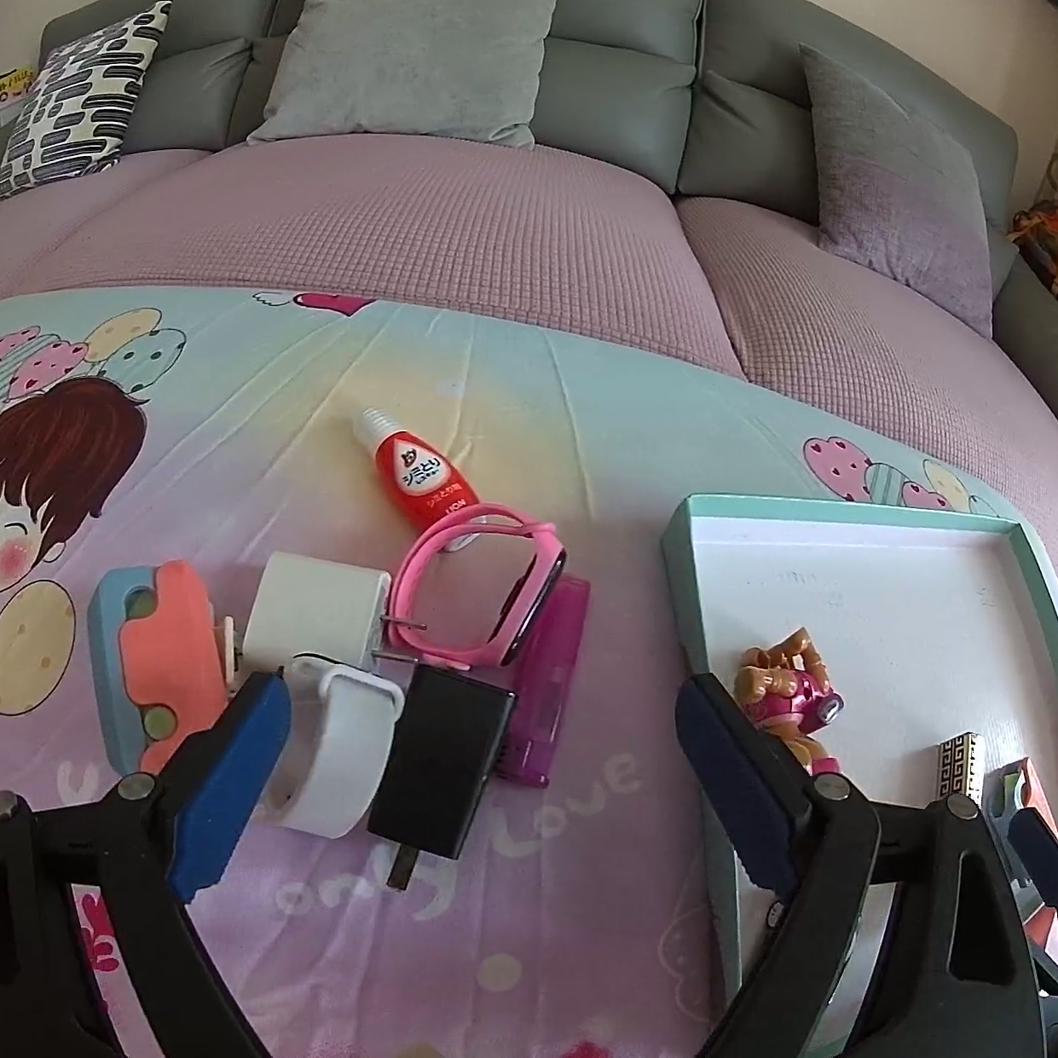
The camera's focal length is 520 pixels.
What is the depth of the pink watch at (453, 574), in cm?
18.1
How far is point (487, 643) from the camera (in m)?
0.170
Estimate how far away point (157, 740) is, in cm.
11.9
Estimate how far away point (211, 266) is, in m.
0.341
